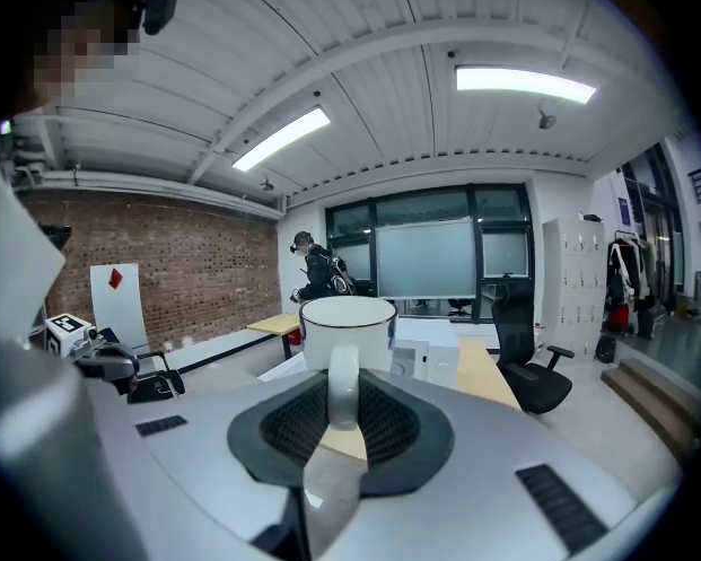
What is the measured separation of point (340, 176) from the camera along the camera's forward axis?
274.3cm

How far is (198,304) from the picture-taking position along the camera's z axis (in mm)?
2082

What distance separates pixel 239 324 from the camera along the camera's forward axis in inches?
107.46

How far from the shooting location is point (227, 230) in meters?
2.545

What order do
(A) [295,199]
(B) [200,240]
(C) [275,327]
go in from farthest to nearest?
1. (A) [295,199]
2. (B) [200,240]
3. (C) [275,327]

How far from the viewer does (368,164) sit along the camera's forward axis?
241.9cm

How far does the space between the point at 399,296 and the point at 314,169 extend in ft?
8.456

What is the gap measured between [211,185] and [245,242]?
3.896ft

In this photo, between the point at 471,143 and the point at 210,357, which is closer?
the point at 471,143

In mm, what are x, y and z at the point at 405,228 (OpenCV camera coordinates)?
(968, -910, 2873)

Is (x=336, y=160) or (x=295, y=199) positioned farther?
(x=295, y=199)

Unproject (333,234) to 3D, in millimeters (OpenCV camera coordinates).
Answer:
(-347, -954, 3457)

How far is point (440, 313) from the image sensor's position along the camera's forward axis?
275.2 centimetres

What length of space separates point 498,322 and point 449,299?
1.711 metres

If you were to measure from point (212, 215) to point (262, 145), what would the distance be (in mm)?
1743

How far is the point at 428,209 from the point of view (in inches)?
108.54

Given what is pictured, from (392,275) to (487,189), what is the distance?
226.2cm

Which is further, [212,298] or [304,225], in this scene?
[304,225]

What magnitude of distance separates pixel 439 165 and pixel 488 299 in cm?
225.2

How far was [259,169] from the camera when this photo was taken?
2196 mm

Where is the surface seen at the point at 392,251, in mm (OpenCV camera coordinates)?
(744, -523, 2996)

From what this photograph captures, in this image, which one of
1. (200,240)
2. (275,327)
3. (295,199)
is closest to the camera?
(275,327)

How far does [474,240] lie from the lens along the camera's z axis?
7.910 feet
